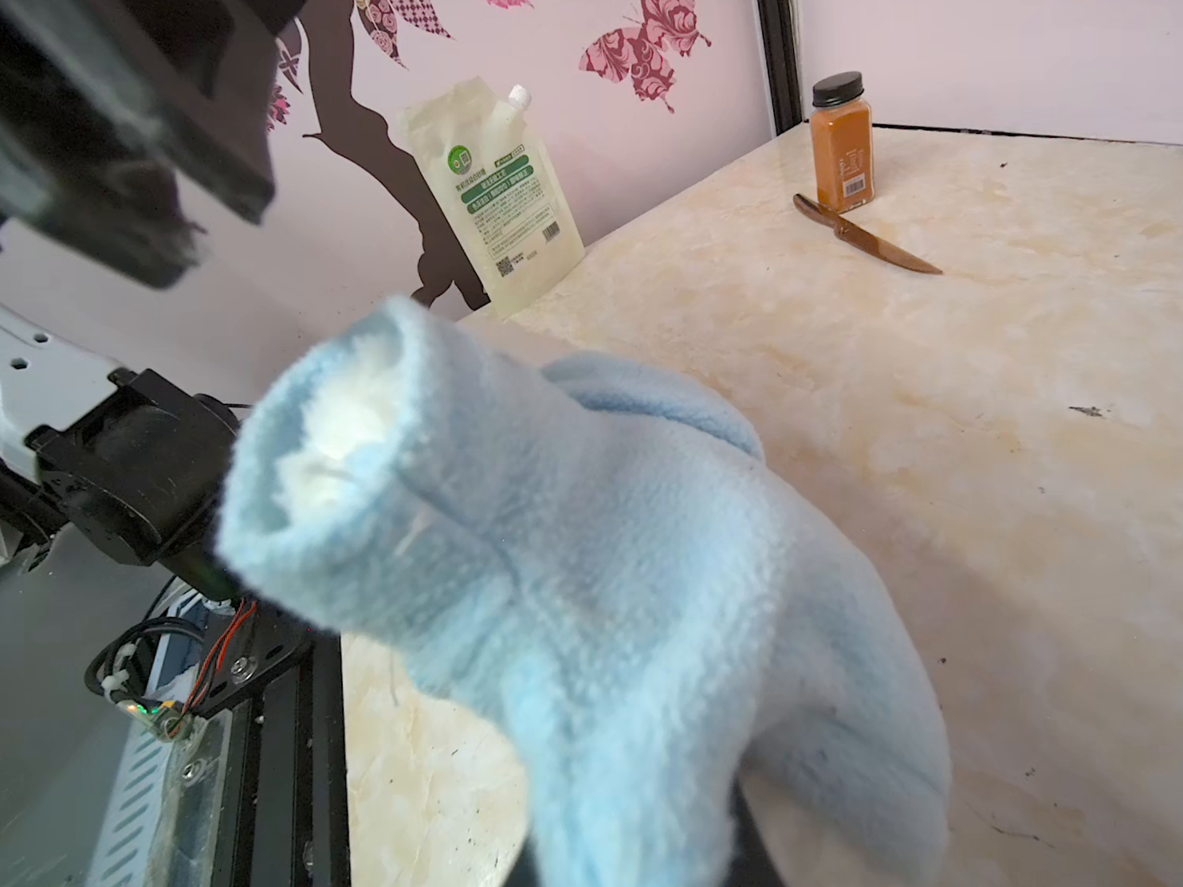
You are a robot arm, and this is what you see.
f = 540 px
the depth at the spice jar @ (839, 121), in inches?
18.8 in

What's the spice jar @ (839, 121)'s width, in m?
0.052 m

